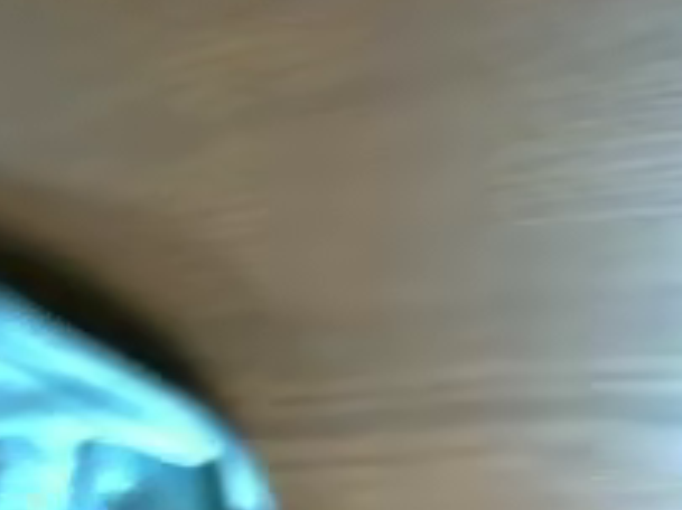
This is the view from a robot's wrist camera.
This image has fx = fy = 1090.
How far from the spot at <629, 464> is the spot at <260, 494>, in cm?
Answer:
Just about 7.8 centimetres.
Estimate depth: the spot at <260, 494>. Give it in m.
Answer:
About 0.262 metres from the camera.
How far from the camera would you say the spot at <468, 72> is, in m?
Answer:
Somewhere near 0.205 metres.
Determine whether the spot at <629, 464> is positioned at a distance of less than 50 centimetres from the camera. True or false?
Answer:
True
